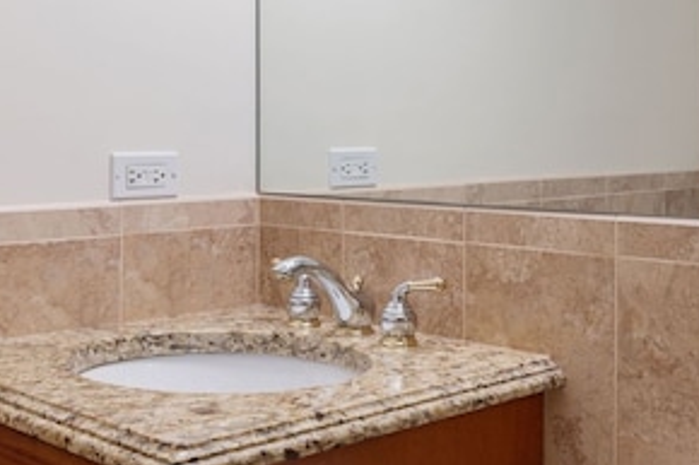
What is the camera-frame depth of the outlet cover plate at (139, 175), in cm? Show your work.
Opposite edges: (109, 175), (178, 175)
Physical size parallel to the image plane ≈ 12.1 cm
Size in pixels = 178 - 109 = 69 px
Focal length ≈ 1070 px
Depth = focal length * physical size / size in pixels = 1070 * 12.1 / 69 = 187.6 cm
